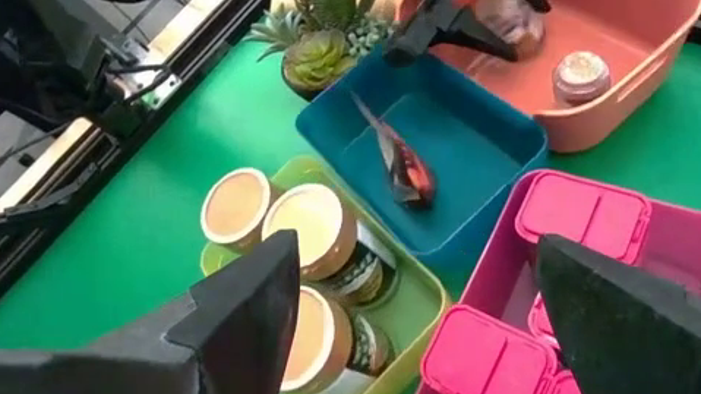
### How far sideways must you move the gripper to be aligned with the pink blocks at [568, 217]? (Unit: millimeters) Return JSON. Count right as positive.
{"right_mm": 98}

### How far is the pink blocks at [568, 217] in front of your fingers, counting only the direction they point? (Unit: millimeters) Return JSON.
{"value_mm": 147}

